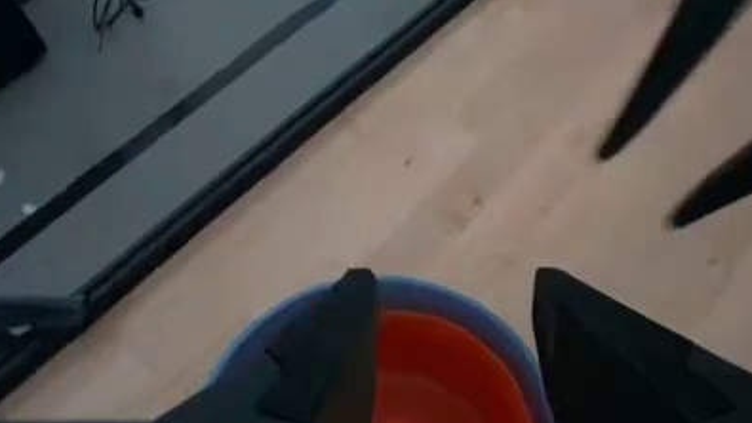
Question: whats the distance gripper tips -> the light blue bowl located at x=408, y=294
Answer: about 0.180 metres

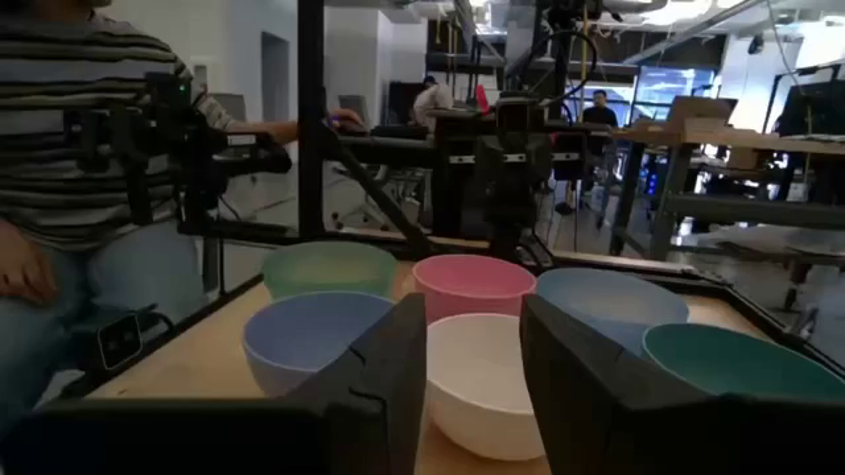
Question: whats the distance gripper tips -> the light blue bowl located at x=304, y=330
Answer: about 0.351 metres

